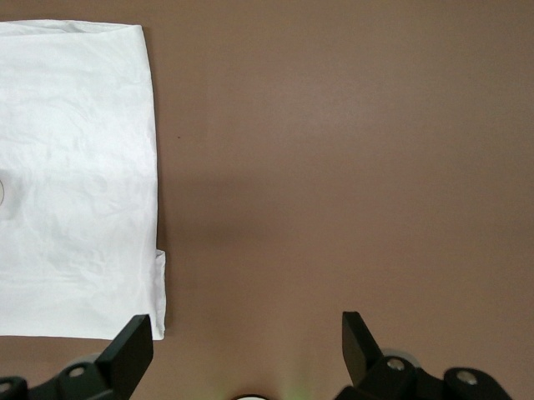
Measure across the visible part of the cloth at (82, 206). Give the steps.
Real span ≈ 59.1 cm
Endpoints: (82, 22), (82, 337)
Span in pixels = 337 - 22 = 315 px
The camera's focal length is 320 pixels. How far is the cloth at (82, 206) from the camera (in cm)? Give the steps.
Depth = focal length × real span / span in pixels = 320 × 59.1 / 315 = 60.0 cm
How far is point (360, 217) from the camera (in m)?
0.616
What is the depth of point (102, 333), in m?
0.641
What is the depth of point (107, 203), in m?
0.608
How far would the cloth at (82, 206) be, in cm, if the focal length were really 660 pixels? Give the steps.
Depth = focal length × real span / span in pixels = 660 × 59.1 / 315 = 123.8 cm
